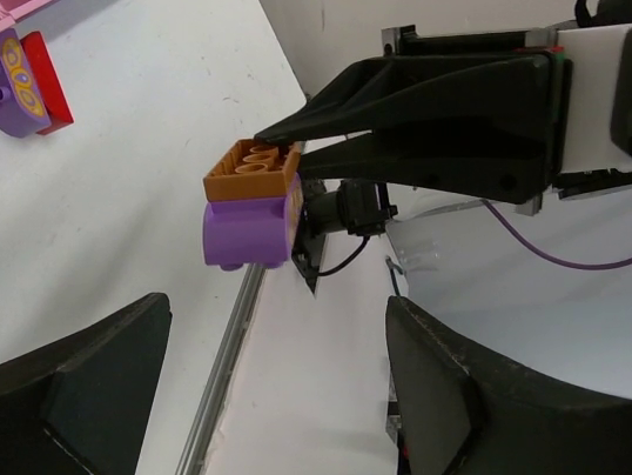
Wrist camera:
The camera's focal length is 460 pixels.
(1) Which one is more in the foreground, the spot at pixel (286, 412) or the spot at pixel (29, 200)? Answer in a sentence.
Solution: Depth-wise, of the spot at pixel (286, 412) and the spot at pixel (29, 200), the nearer is the spot at pixel (29, 200).
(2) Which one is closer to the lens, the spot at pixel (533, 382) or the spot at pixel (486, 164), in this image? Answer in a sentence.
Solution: Depth-wise, of the spot at pixel (533, 382) and the spot at pixel (486, 164), the nearer is the spot at pixel (533, 382).
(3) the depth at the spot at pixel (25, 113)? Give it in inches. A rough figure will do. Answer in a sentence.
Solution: The camera's distance to the spot at pixel (25, 113) comes out to 11 in.
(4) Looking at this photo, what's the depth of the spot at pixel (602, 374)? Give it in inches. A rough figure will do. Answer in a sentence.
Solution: The estimated depth of the spot at pixel (602, 374) from the camera is 58 in.
